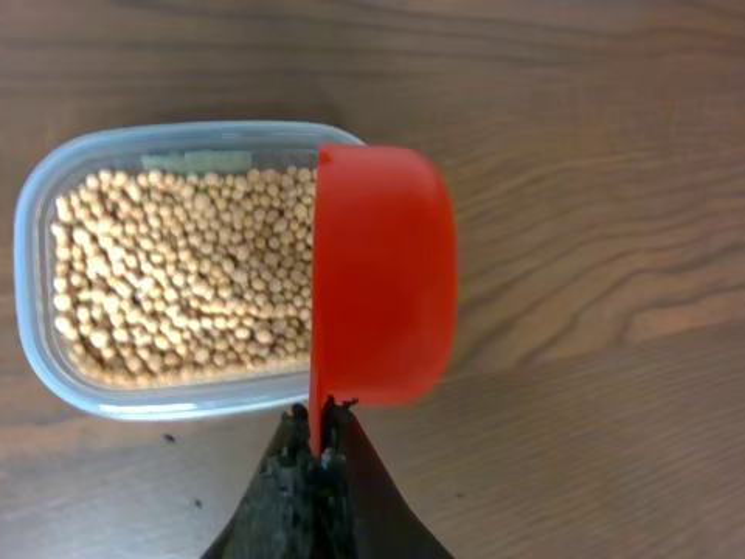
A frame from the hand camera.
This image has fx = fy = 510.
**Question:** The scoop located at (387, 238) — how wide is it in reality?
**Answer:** 28 millimetres

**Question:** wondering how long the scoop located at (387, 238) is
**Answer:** 53 millimetres

